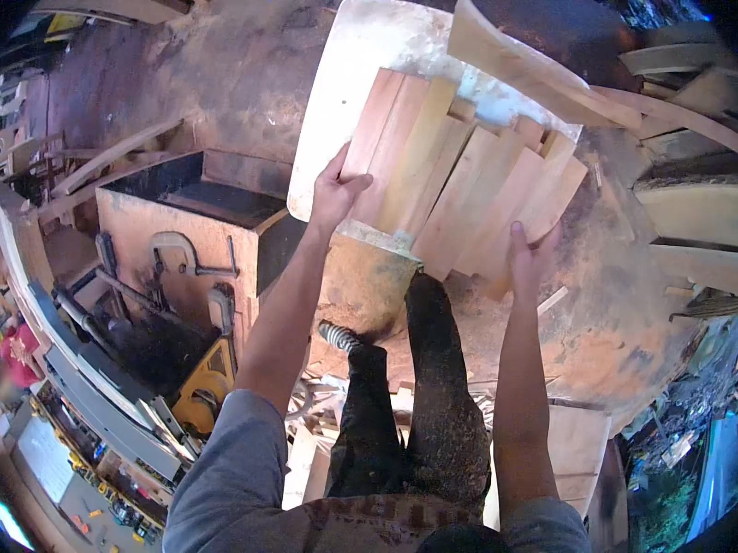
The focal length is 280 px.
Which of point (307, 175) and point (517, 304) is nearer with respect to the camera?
point (517, 304)

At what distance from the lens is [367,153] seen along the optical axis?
430mm

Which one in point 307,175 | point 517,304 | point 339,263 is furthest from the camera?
point 339,263

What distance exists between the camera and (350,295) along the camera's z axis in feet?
4.038

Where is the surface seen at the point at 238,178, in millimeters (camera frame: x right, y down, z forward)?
(-537, -413, 1042)

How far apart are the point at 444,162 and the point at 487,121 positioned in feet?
0.414

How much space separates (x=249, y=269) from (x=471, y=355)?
110.0 centimetres

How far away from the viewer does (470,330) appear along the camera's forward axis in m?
1.199

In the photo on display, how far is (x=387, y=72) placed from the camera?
35.5 cm

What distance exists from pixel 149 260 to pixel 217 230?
0.344 meters

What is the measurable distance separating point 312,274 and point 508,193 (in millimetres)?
339

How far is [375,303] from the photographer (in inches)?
47.94

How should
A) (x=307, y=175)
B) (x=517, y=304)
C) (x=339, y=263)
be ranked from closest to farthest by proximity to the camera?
(x=517, y=304) < (x=307, y=175) < (x=339, y=263)

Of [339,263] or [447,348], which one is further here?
[339,263]

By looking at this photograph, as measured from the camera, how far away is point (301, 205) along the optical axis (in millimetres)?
575

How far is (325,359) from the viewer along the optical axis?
148.1cm

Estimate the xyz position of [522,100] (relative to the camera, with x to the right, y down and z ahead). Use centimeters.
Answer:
(28.1, -32.7, 39.1)

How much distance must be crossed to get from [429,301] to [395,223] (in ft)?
1.220

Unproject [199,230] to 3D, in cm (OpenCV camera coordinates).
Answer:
(-34.6, -9.9, 50.2)

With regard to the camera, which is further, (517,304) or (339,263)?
(339,263)

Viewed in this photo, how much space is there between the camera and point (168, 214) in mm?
502

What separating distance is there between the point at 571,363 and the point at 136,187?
6.859 feet

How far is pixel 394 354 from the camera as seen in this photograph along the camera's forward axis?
138.9 centimetres
